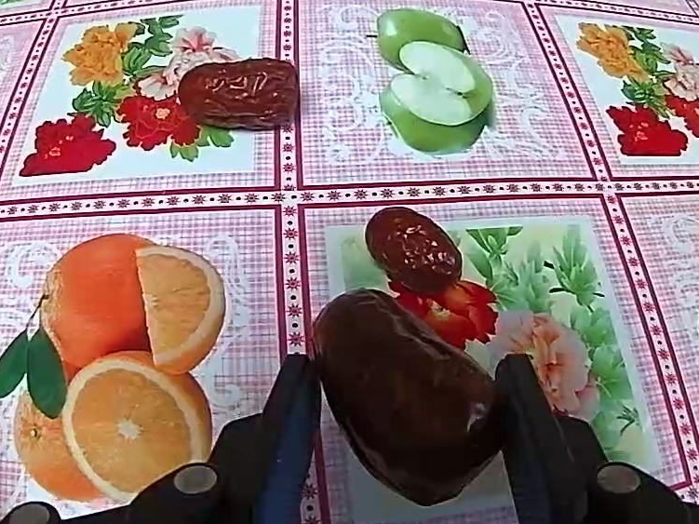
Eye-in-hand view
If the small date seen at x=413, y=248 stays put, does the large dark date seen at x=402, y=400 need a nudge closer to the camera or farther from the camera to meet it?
farther
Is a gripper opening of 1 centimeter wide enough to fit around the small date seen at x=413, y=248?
no
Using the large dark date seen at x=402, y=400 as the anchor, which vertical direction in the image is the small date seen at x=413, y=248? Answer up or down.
up
